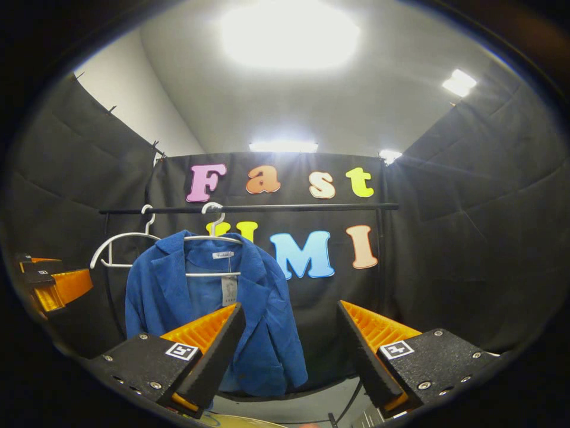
Q: What's the z-distance of the black rail located at (247, 209) from the camera? Tell me briefly.
A: Roughly 43.7 cm from the viewpoint.
Q: From this vantage point, how far off is the point at (182, 312)? Answer in a sentence.
A: I'd say 28.8 cm.
Q: distance between the point at (354, 103) and the black rail located at (247, 209)? Tell me briefly.
A: 220.1 cm
Q: i need the depth for the point at (271, 144)
Tell me briefly.
A: Close to 272.2 cm.
Q: Distance to the point at (264, 172) exceeds distance to the point at (330, 312) by how much? Tell me briefly.
A: 34.9 cm.
Q: Is the point at (354, 103) further away from the camera than the point at (392, 230)? Reply YES or NO.
A: YES
